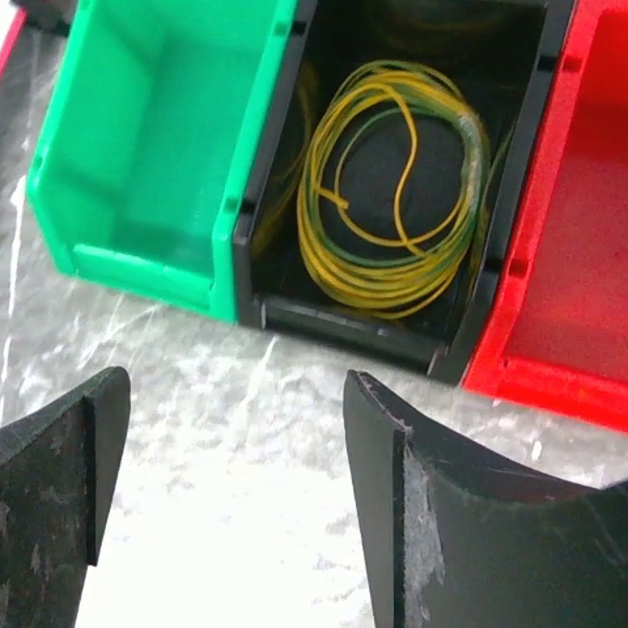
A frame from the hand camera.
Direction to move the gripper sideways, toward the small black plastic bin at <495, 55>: right.
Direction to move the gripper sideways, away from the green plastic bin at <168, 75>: right.
